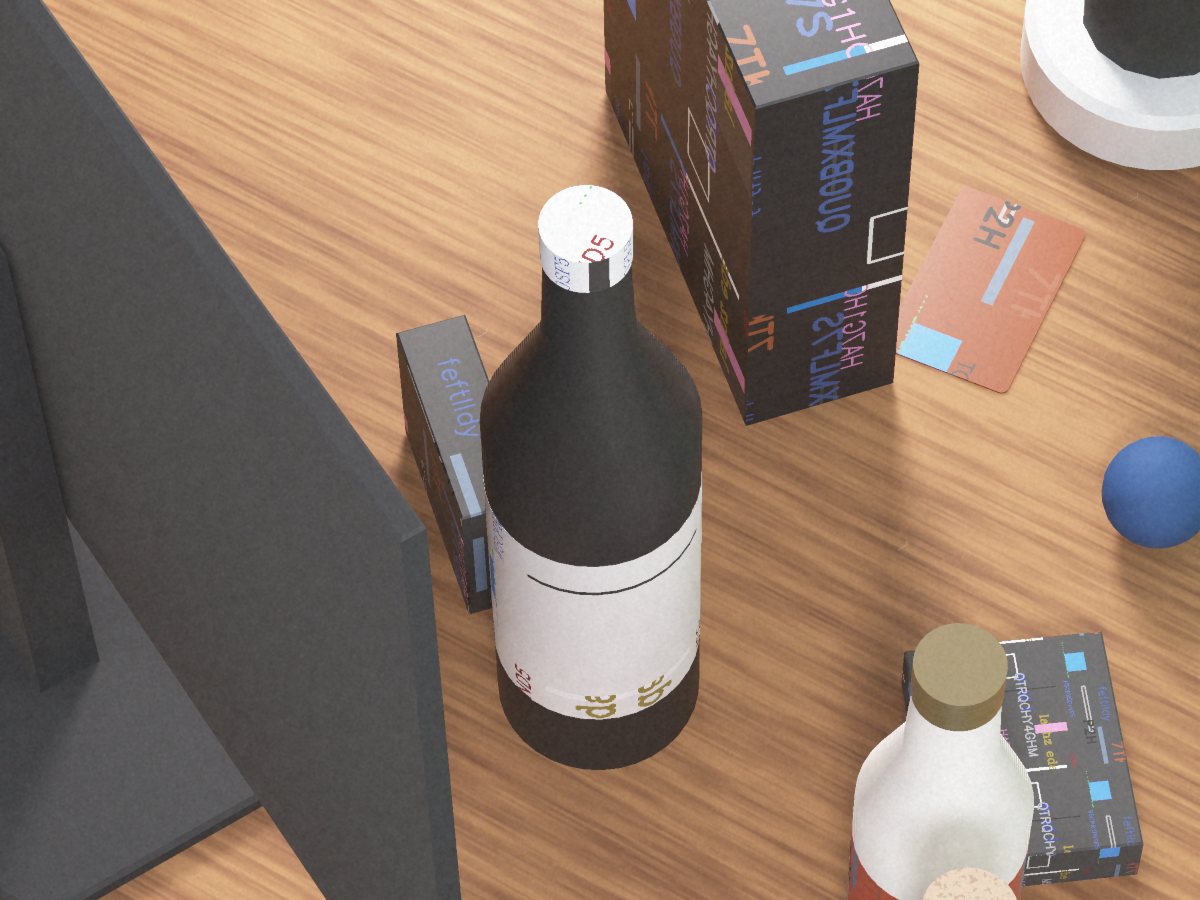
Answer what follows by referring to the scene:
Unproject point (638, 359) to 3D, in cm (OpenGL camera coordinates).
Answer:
(1.3, 3.0, -142.2)

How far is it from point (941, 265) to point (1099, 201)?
7.2 centimetres

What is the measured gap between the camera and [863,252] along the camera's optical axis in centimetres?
160.5

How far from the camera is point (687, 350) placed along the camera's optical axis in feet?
5.581

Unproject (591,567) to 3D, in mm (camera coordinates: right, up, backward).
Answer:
(-3, -40, -1476)

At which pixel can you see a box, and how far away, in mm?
[449, 442], 1596 mm

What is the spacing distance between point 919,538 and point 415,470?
19.7cm

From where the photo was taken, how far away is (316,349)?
5.590ft

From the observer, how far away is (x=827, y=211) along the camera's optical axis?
1574mm

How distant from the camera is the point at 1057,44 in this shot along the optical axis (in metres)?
1.735

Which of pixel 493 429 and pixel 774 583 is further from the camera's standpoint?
pixel 774 583

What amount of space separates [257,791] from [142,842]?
0.123 metres

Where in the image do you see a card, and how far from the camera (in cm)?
[985,289], 171.4 cm

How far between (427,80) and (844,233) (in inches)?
10.03

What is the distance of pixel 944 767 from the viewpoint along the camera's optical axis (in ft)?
4.555

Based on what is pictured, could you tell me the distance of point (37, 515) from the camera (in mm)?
1518

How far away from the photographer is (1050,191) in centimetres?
173.9

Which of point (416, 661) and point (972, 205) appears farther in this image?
point (972, 205)

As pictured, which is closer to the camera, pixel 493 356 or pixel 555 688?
pixel 555 688
